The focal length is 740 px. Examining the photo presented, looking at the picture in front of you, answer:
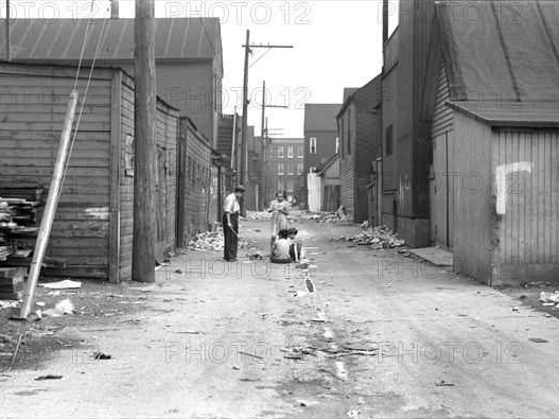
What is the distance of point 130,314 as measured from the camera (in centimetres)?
1007

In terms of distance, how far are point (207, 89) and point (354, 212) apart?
11495mm

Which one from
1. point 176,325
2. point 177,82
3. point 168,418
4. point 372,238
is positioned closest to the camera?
point 168,418

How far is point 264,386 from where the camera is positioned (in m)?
6.41

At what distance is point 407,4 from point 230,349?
18062 millimetres

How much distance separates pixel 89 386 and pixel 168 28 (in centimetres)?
4235

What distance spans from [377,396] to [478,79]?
1178 cm

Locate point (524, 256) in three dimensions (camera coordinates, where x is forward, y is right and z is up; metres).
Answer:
(12.90, 4.27, -0.81)

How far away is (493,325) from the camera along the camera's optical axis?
31.1ft

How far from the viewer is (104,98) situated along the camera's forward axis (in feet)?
41.4

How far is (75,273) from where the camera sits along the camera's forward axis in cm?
1266

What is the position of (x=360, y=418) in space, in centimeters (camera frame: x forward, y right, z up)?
(553, 60, -157)

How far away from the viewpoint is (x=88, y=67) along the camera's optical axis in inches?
490

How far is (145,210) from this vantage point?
12.7m

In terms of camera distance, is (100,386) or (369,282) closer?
(100,386)

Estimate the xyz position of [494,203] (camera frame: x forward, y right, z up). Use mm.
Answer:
(12826, 3732, 110)

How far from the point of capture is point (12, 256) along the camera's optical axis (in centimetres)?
1101

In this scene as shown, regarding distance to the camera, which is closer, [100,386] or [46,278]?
[100,386]

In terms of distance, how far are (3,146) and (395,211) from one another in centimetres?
1744

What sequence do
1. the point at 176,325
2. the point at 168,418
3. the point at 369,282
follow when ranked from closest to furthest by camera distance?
the point at 168,418 < the point at 176,325 < the point at 369,282

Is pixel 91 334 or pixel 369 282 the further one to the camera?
pixel 369 282

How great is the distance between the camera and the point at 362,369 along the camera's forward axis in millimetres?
7105

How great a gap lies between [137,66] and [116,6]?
1494 inches
